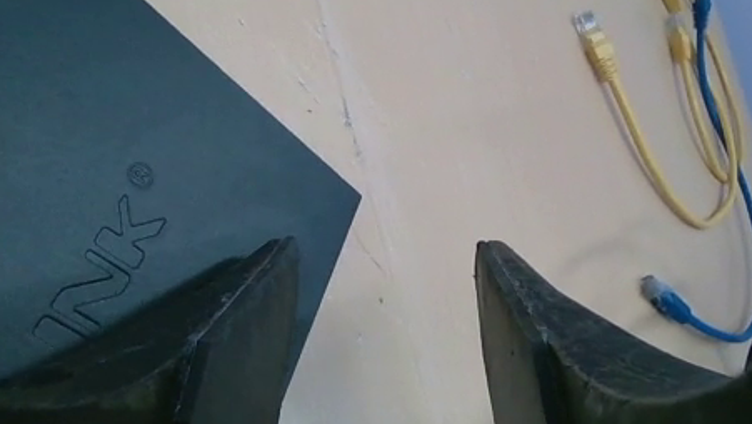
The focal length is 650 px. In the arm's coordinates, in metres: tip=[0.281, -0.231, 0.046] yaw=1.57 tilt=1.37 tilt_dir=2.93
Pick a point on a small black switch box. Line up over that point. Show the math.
Small black switch box: at (57, 156)
Going straight down, the gripper lands at: (328, 268)
Offset right in the picture ~ -0.066 m
Offset up in the picture ~ 0.008 m
Picture right, in the arm's axes = (cos(yaw), sin(yaw)) = (cos(1.57), sin(1.57)) = (0.001, 1.000)
Picture up, in the arm's axes = (-sin(yaw), cos(yaw)) = (-1.000, 0.001)
Move = offset right * picture right + offset up * picture up = -0.066 * (0.001, 1.000) + 0.008 * (-1.000, 0.001) = (-0.008, -0.066) m
Target = tip + move = (0.281, -0.231) + (-0.008, -0.066) = (0.273, -0.297) m
Length of the move = sqrt((-0.008)**2 + (-0.066)**2) = 0.066 m
Lined up already (within 0.02 m)? 0.066 >= 0.02, so no
